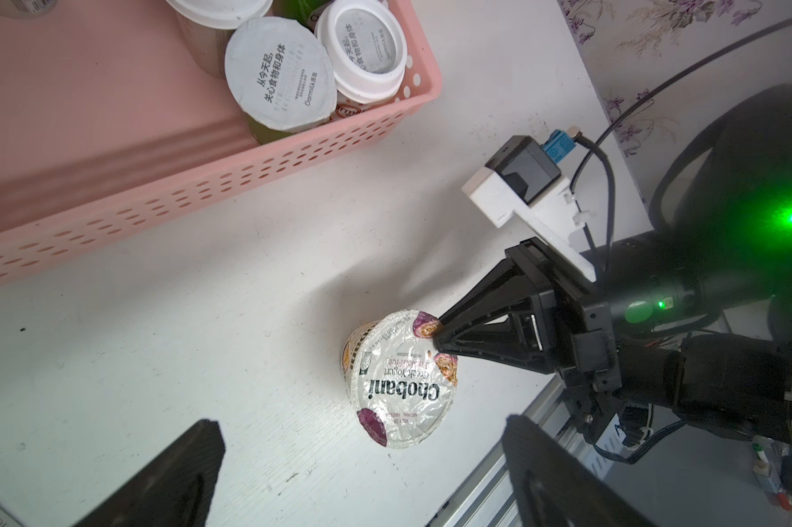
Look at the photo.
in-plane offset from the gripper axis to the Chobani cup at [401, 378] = 3cm right / 8cm down
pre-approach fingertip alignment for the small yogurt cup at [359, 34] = 0cm left / 13cm up
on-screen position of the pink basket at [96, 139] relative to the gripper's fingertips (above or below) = above
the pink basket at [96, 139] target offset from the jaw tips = 19cm left / 7cm up / 17cm forward
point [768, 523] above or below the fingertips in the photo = below
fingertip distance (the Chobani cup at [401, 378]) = 12cm
